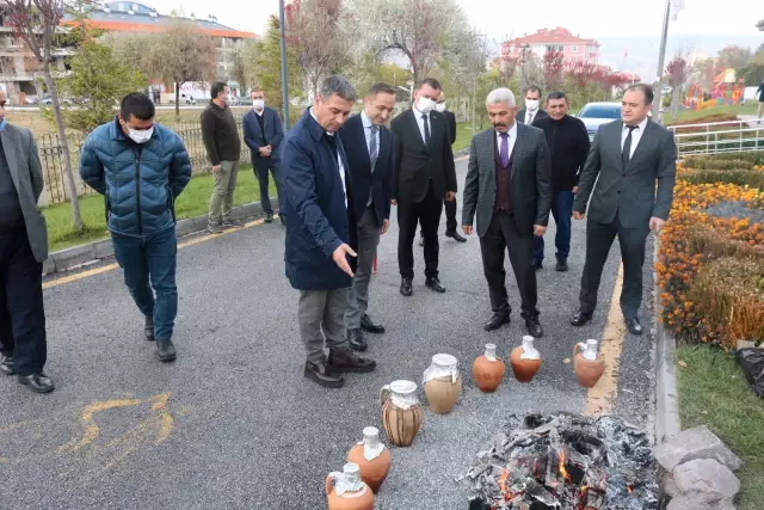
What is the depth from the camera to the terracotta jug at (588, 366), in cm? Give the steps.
Opposite edges: (589, 339), (588, 388)
Physical size parallel to the image plane ≈ 31.8 cm
Apparent size = √((589 - 588)² + (388 - 339)²) = 49 px
Focal length ≈ 580 px
Distance = focal length · physical size / apparent size = 580 · 31.8 / 49 = 376.4 cm
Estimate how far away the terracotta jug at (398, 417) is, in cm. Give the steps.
Opposite edges: (398, 379), (405, 447)
Physical size parallel to the image plane ≈ 37.0 cm
Apparent size = √((405 - 398)² + (447 - 379)²) = 68 px
Distance = focal length · physical size / apparent size = 580 · 37.0 / 68 = 315.6 cm
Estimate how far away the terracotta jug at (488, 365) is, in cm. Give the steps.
Opposite edges: (488, 343), (488, 392)
Physical size parallel to the image plane ≈ 32.0 cm
Apparent size = 392 - 343 = 49 px
Distance = focal length · physical size / apparent size = 580 · 32.0 / 49 = 378.8 cm
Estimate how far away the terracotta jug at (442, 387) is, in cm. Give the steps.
Opposite edges: (442, 353), (442, 414)
Physical size parallel to the image plane ≈ 36.8 cm
Apparent size = 414 - 353 = 61 px
Distance = focal length · physical size / apparent size = 580 · 36.8 / 61 = 349.9 cm
